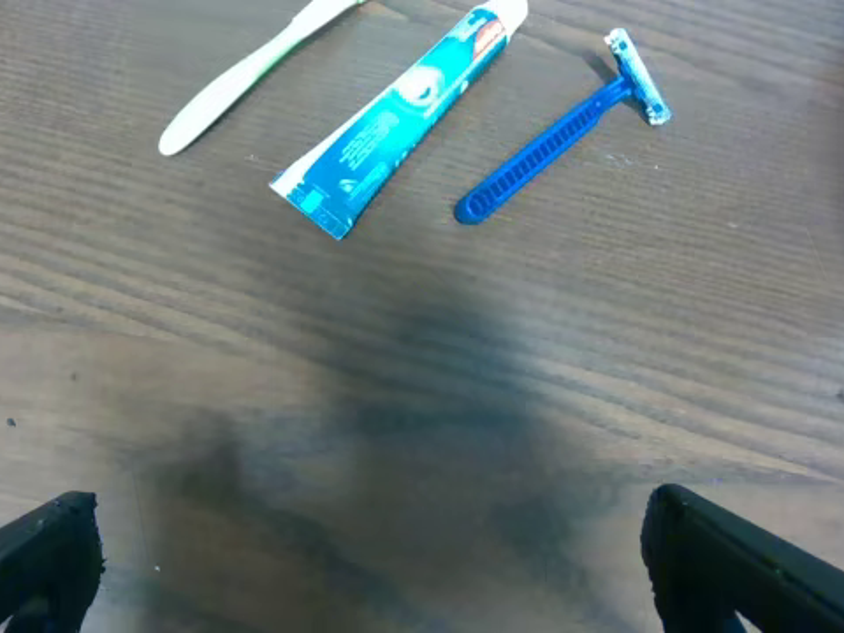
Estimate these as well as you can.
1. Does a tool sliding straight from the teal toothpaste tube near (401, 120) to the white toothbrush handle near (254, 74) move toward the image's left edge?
yes
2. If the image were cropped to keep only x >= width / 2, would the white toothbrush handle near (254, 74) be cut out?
yes
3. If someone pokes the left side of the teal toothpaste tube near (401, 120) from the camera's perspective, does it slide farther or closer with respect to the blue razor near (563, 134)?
closer
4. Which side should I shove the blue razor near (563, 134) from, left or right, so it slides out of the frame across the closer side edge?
left
